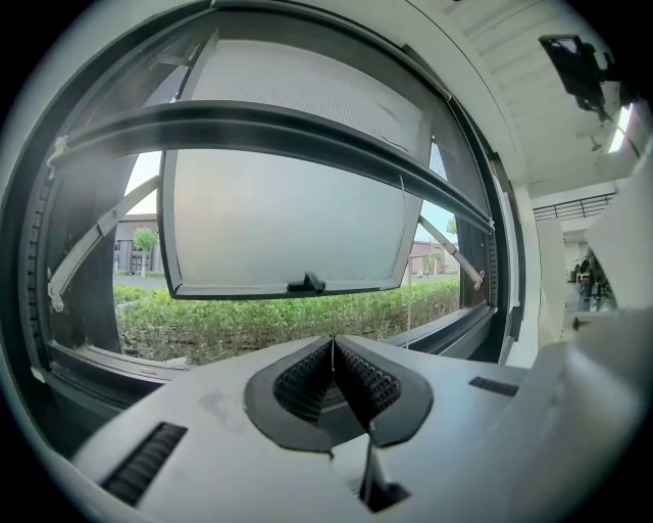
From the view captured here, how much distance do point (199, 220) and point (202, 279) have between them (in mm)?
158

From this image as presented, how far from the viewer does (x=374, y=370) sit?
0.07 metres

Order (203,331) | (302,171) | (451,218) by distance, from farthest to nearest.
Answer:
(203,331) > (451,218) > (302,171)

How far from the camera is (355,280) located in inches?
21.25

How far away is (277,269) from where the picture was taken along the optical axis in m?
0.42

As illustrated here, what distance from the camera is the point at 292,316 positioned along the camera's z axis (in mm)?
1133

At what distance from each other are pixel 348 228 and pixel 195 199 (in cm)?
42.9

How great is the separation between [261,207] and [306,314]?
0.99 m

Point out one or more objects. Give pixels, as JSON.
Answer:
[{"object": "bar", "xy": [274, 128]}]

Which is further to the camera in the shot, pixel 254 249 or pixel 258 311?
pixel 258 311

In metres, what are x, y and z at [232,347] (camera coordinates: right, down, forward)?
(-0.822, 0.737, 1.061)

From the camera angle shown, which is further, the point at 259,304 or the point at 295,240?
the point at 259,304

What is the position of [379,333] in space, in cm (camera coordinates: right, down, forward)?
(52.2, 79.5, 153.0)

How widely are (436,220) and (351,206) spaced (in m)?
0.32

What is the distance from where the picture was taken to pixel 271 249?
404 mm

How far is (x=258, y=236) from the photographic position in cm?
38.0

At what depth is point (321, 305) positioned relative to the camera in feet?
4.11

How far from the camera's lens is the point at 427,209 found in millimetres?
514
